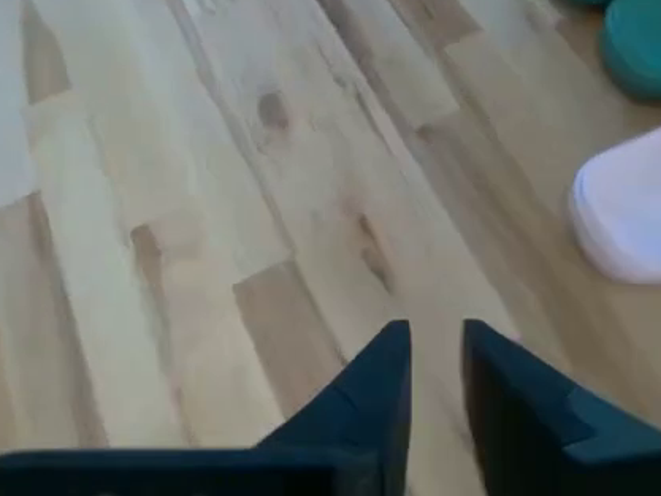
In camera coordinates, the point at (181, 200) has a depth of 13.0 in.
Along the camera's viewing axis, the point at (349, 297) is 11.4 in out.
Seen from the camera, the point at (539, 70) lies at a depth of 12.6 in.
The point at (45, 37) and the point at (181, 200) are 7.4 in apart.
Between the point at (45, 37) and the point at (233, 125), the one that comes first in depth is the point at (233, 125).
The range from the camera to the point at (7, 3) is 16.8 in.
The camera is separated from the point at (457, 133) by 12.4 in.
